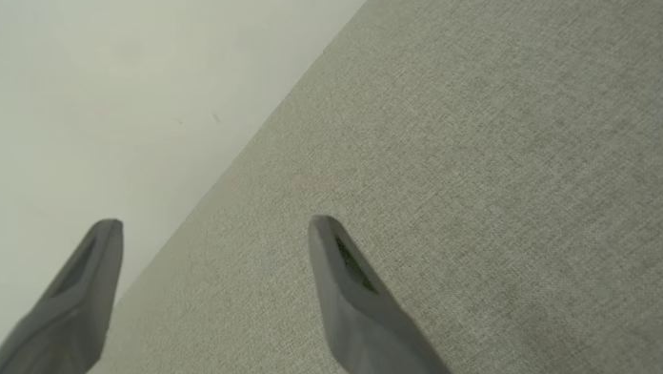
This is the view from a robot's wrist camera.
Checking: how far is the point at (x=559, y=165) from my camera right now in centimeters? Roughly is fine. Tell me briefly.
Roughly 20 centimetres.

the depth at the point at (x=252, y=126) in centimeters? Roughly is fine. Tell me briefly.
62 centimetres, roughly.

What's the depth of the point at (x=473, y=35) in this frame in centimeters? Roughly is fine. Tell me briefly.
Close to 27 centimetres.

Assess if the point at (x=322, y=87) is at a larger distance from the camera than the point at (x=509, y=233).
Yep.

